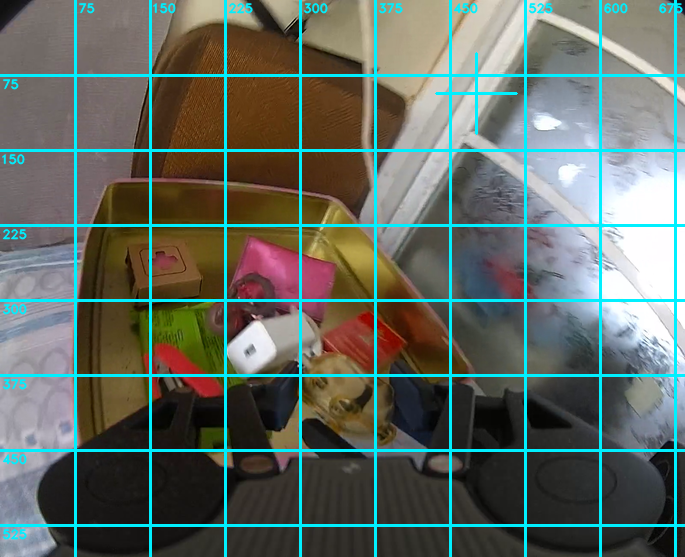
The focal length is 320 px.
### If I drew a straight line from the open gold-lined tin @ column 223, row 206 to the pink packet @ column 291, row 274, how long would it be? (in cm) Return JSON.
{"estimate_cm": 14.1}

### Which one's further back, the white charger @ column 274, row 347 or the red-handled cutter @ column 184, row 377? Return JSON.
{"estimate": "white charger"}

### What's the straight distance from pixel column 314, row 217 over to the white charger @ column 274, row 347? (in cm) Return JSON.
{"estimate_cm": 26.3}

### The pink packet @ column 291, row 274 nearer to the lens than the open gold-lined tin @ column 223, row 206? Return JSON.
{"estimate": true}

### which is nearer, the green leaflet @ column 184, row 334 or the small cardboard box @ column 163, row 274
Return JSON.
{"estimate": "green leaflet"}

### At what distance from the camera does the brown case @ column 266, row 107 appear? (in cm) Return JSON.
{"estimate_cm": 29.8}

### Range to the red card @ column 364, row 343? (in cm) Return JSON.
{"estimate_cm": 30.6}

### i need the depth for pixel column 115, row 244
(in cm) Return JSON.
{"estimate_cm": 27.4}

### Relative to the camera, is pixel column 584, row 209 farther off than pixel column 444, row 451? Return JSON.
{"estimate": true}

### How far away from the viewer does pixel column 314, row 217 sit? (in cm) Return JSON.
{"estimate_cm": 43.0}

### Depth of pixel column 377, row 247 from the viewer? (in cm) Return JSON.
{"estimate_cm": 37.3}

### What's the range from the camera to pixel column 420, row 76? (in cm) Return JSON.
{"estimate_cm": 40.7}

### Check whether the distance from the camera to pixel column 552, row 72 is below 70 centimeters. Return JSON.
{"estimate": true}

